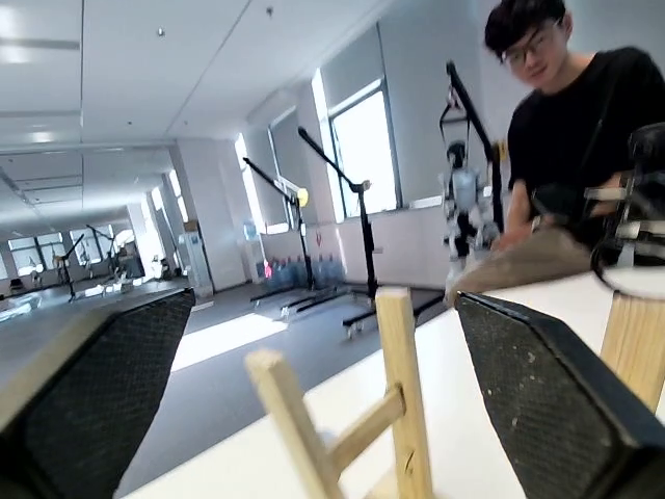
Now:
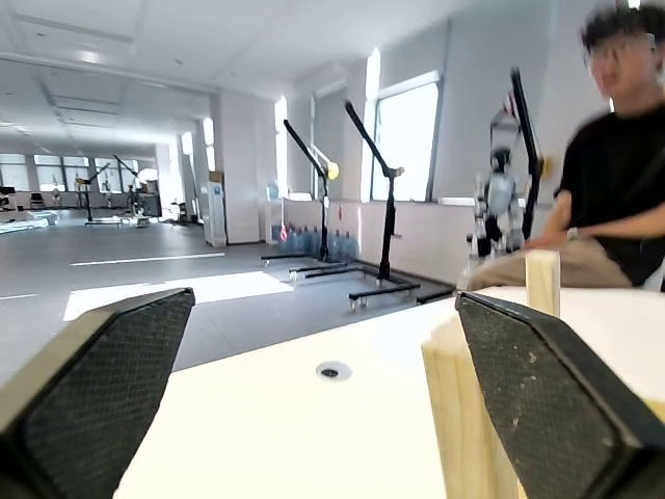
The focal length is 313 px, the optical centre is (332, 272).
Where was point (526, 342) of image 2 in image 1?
on the gripper
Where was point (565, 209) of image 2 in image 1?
[523, 199]
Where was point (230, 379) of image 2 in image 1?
[214, 469]
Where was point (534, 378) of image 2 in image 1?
on the gripper
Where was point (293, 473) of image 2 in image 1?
out of view
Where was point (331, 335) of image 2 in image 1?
[317, 387]
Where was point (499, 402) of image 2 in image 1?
on the gripper
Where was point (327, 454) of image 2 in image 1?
out of view
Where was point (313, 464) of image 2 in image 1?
out of view
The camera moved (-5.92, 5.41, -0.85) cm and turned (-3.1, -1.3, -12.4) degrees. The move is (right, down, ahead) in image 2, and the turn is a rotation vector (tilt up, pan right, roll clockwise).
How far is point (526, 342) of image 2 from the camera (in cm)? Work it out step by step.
In image 1: it moves with the camera, so can't triangulate
Estimated depth ≈ 6.6 cm
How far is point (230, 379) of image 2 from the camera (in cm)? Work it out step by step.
In image 1: (214, 469)
Lens distortion: small
Without the rotation = (214, 469) rotated by (3.1, 1.3, 12.4) degrees = (189, 417)
Shift in x = 189 - 230 = -41 px
Pixels from centre = 189 - 332 = -143 px
Depth = (focal length * move right - pixels from centre * move ahead) / shift = (313 * (-5.92) - (-143) * (-0.85)) / (-41) = (-1852.96 - 121.55) / (-41) = -1974.51 / (-41) = 48.2 cm
